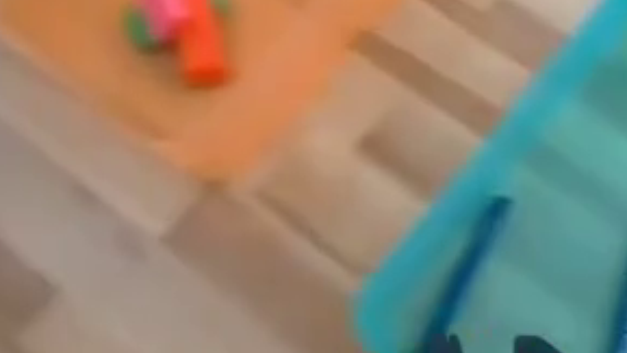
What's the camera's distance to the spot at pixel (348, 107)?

Roughly 35.5 centimeters.

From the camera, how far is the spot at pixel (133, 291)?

33.7 centimeters, roughly.

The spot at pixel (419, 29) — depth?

About 36.5 centimeters.

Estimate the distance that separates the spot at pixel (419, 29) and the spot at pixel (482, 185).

They're about 9.5 centimeters apart.

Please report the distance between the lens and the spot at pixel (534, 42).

35.3 centimeters from the camera.

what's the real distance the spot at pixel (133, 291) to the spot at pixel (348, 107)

Approximately 13.4 centimeters.

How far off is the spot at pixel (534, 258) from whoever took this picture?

That's 31.3 centimeters.

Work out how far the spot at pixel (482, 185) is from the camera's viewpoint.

That's 31.7 centimeters.

